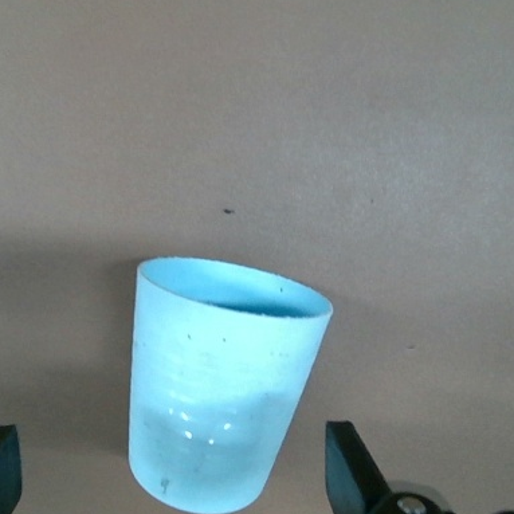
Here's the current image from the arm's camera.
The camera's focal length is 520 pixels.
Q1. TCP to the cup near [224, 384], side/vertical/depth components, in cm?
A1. Right by 1.7 centimetres, up by 1.3 centimetres, forward by 0.8 centimetres

